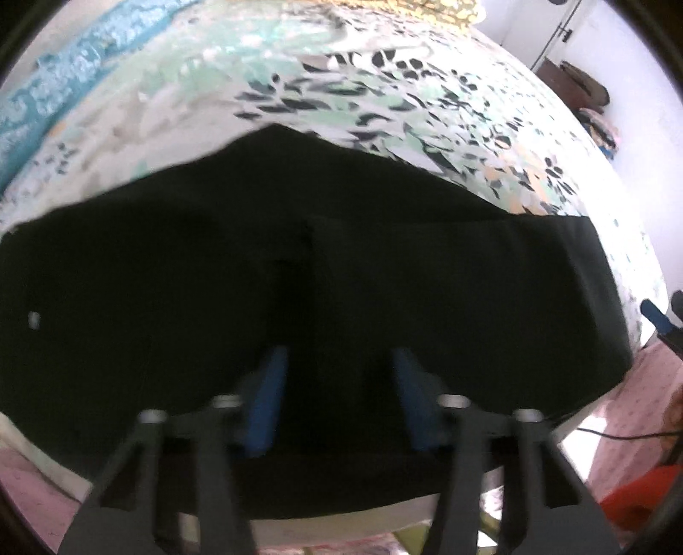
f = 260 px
<question>i need the depth for point 216,288
(Unit: mm) Number only.</question>
<answer>128</answer>
<question>Is point 439,278 more in the foreground than point 354,398?</question>
<answer>nope</answer>
<question>Camera-to-point 360,128 range? (Unit: mm) Number only.</question>
<answer>230</answer>
<question>Depth to point 433,296, please. (Unit: mm) Number only.</question>
<answer>137</answer>
<question>From this vantage point, how far off is point 506,158? (Unit: mm) Number only.</question>
<answer>260</answer>
